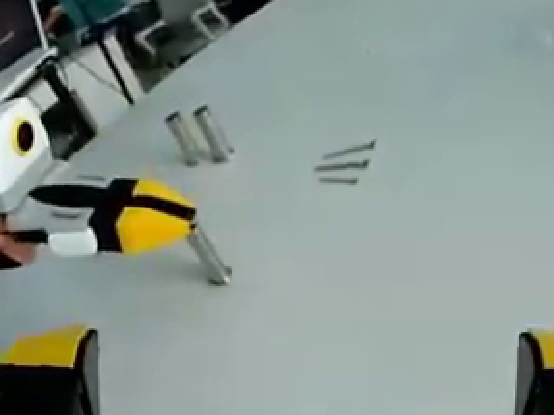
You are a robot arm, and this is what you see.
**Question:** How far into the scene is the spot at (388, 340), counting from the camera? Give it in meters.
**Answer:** I'd say 0.225 meters.

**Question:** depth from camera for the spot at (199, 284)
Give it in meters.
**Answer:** Maybe 0.320 meters.

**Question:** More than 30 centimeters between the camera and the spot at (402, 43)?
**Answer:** yes

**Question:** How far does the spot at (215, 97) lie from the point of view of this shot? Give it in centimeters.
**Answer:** Roughly 63.1 centimeters from the viewpoint.

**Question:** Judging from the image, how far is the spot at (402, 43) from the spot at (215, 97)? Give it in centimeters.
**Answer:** Looks like 30.2 centimeters.

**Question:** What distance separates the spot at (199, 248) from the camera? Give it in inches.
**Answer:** Its depth is about 11.5 inches.

